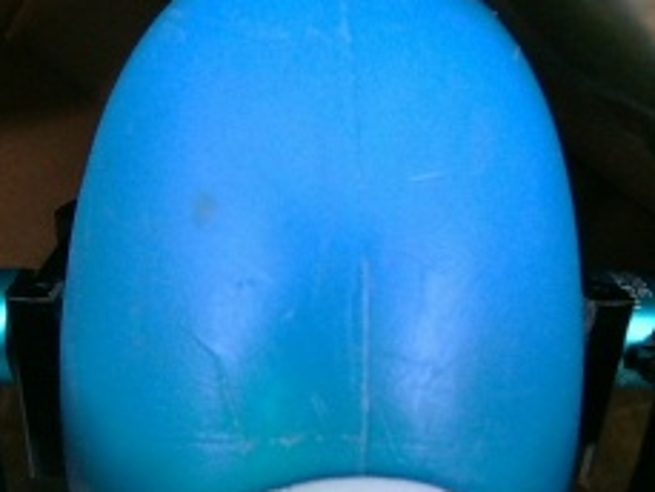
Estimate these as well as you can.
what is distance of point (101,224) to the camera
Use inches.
Roughly 2.6 in
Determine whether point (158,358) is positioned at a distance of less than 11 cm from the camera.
Yes
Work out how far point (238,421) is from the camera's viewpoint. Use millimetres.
Roughly 61 mm
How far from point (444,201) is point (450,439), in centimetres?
Roughly 2.4 cm
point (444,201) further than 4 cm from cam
Yes
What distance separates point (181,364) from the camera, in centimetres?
Roughly 6.2 cm
